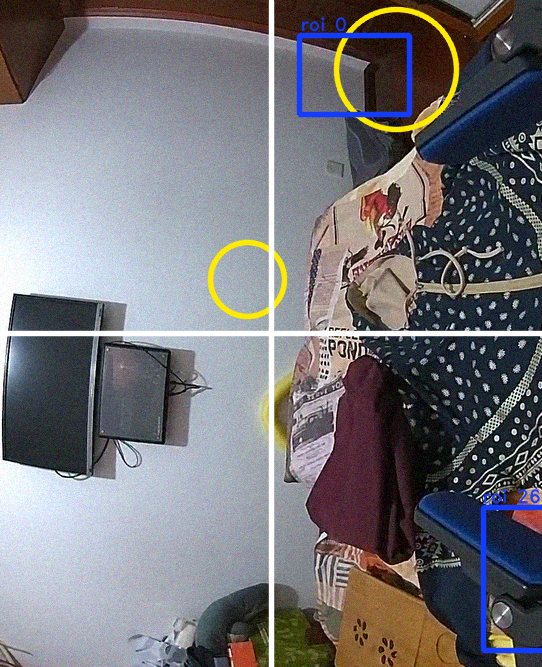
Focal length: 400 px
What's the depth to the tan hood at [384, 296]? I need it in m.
around 0.62 meters

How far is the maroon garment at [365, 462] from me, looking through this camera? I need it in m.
around 0.49 meters

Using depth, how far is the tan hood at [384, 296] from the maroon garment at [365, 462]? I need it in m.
around 0.27 meters

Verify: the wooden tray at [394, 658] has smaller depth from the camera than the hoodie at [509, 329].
no

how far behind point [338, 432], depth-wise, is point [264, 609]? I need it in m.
around 0.85 meters

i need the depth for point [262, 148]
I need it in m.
around 1.84 meters

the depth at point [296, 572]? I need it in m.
around 1.63 meters

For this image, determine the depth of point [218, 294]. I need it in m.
around 1.71 meters

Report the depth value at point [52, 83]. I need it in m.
around 1.60 meters

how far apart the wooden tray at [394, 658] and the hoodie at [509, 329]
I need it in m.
around 0.72 meters

